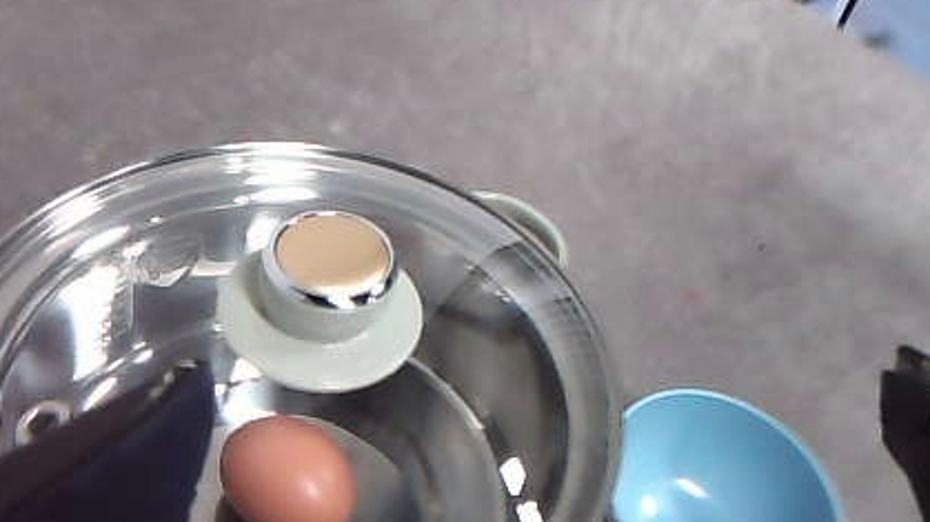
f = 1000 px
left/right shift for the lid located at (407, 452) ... 6.8 cm left.
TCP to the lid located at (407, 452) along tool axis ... 28.6 cm.
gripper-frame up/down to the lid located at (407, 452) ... 21.4 cm down.
